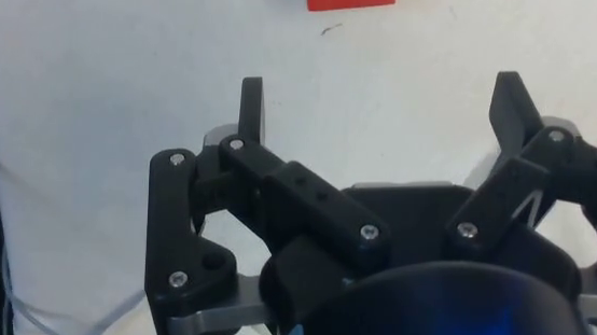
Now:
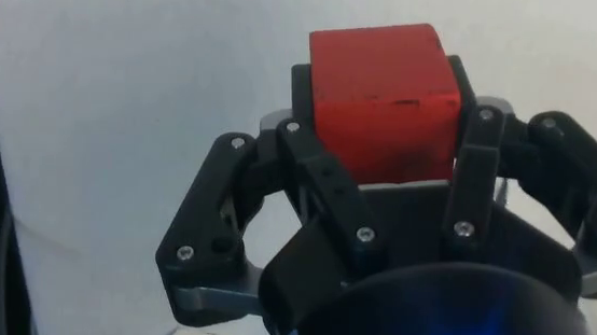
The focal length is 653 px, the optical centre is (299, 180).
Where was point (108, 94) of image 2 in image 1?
[106, 22]
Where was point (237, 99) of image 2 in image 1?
[244, 36]
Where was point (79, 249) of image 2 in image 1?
[63, 189]
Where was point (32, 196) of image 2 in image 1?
[17, 130]
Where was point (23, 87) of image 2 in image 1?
[14, 9]
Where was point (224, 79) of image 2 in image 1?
[233, 12]
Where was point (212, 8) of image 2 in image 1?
out of view
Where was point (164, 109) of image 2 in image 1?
[165, 42]
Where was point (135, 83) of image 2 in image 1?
[136, 11]
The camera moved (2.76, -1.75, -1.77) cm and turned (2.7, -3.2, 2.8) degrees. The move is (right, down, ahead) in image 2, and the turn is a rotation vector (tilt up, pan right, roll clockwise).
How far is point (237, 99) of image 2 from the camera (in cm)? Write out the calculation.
Same point in image 1: (244, 36)
Lens distortion: small
Without the rotation = (244, 36) rotated by (-2.7, 3.2, -2.8) degrees = (275, 70)
Disparity in x = 275 - 237 = 38 px
Pixels from centre = 275 - 299 = -24 px
Depth = (focal length * move right - pixels from centre * move ahead) / disparity = (653 * 2.76 - (-24) * (-1.77)) / 38 = (1802.28 - 42.48) / 38 = 1759.8 / 38 = 46.3 cm
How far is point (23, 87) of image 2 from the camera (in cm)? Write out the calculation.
Same point in image 1: (14, 9)
Lens distortion: small
Without the rotation = (14, 9) rotated by (-2.7, 3.2, -2.8) degrees = (52, 58)
Disparity in x = 52 - 23 = 29 px
Pixels from centre = 52 - 299 = -247 px
Depth = (focal length * move right - pixels from centre * move ahead) / disparity = (653 * 2.76 - (-247) * (-1.77)) / 29 = (1802.28 - 437.19) / 29 = 1365.09 / 29 = 47.1 cm
